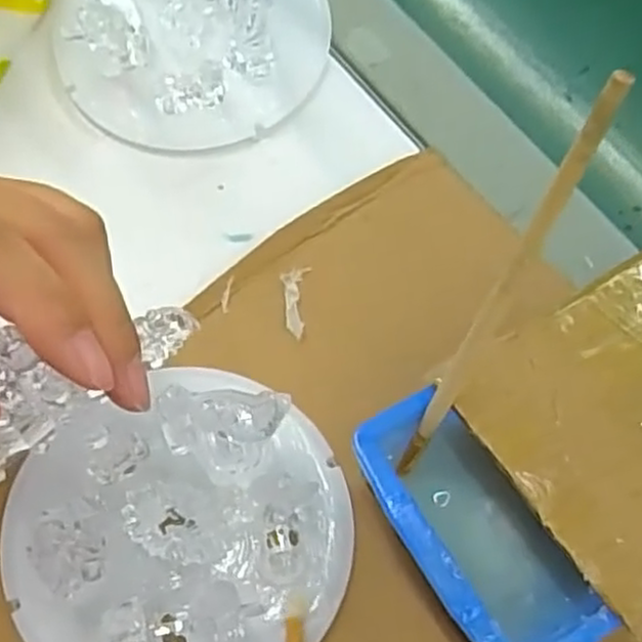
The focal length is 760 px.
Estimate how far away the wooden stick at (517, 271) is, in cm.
21.9
